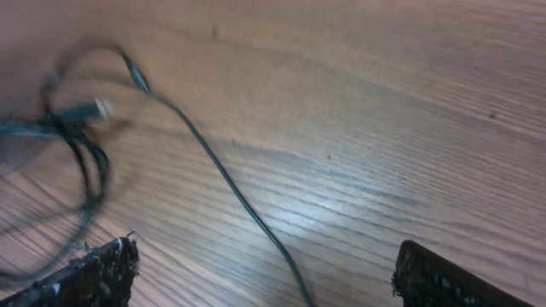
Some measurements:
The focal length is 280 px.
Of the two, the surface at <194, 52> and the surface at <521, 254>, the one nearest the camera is the surface at <521, 254>.
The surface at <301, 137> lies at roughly 0.255 metres from the camera.
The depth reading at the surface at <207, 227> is 0.242 metres.
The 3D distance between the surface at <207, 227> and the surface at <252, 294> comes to 0.066 metres.
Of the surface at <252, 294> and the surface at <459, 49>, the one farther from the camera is the surface at <459, 49>.
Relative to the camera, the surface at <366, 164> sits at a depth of 0.240 metres.
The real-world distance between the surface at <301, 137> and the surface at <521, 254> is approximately 0.189 metres.
